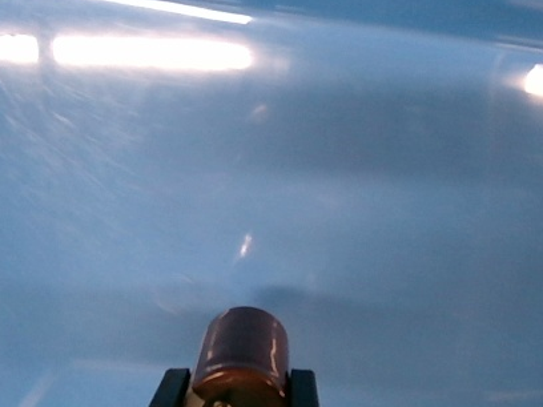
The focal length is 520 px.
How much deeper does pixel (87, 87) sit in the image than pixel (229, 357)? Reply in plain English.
Depth difference is 4 cm.
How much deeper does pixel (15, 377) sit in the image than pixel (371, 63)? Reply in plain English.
Depth difference is 3 cm.
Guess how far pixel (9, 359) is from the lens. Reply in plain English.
The depth is 21 cm.
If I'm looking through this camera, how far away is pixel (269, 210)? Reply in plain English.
The depth is 19 cm.
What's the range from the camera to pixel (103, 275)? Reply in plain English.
It's about 20 cm away.
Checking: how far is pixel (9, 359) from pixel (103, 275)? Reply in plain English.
Roughly 6 cm in a straight line.
